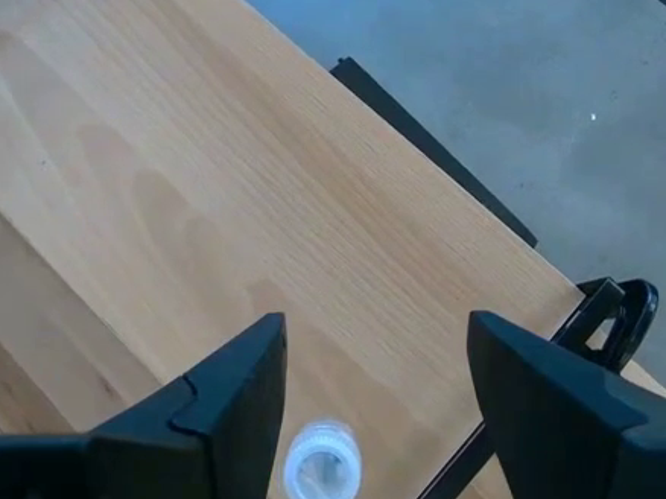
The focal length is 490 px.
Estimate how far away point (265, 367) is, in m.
0.082
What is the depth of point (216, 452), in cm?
6.0
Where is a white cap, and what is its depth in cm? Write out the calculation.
Location: (323, 464)
Edge pixels: (285, 468), (359, 468)
Size in the image = 359 − 285 = 74 px
True size ≈ 3.1 cm
Distance from the camera = focal length × true size ÷ size in the image = 490 × 3.1 ÷ 74 = 20.5 cm
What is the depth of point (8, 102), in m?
0.297
